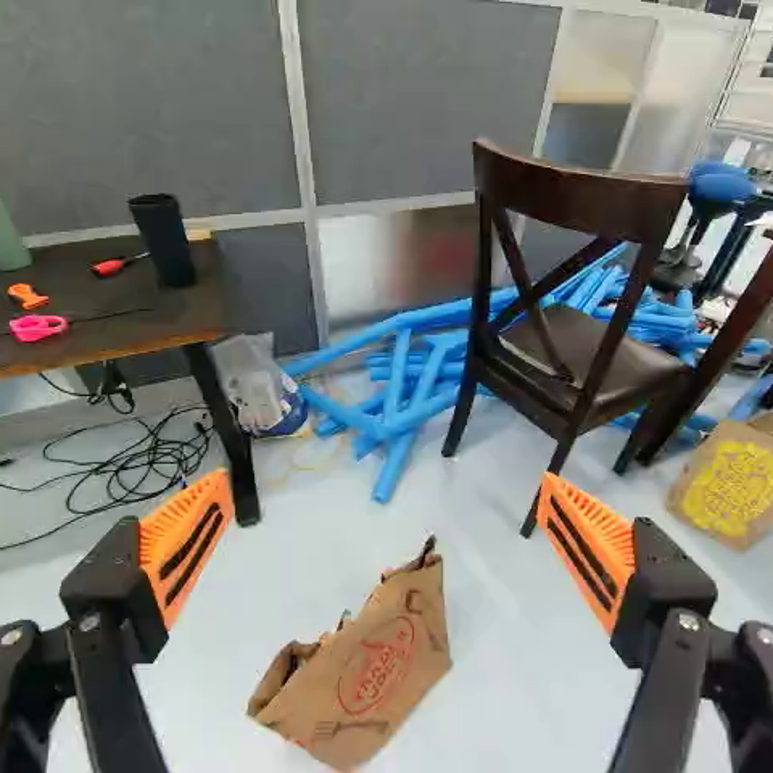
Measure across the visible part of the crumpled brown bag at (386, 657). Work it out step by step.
Physical size ≈ 35.0 cm
Edge pixels: (282, 737), (445, 613)
Size in the image = √((445 − 282)² + (737 − 613)²) = 205 px
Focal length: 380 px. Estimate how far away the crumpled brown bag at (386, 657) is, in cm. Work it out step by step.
Depth = focal length × physical size ÷ size in the image = 380 × 35.0 ÷ 205 = 64.9 cm
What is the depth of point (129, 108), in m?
0.970
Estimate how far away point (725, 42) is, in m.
1.352
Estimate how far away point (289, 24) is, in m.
0.951
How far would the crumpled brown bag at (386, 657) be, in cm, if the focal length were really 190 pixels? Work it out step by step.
Depth = focal length × physical size ÷ size in the image = 190 × 35.0 ÷ 205 = 32.4 cm
